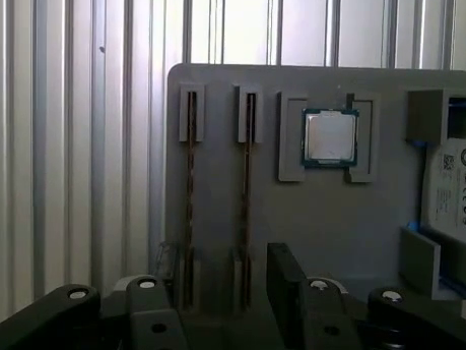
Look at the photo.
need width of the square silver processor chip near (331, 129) 34 mm
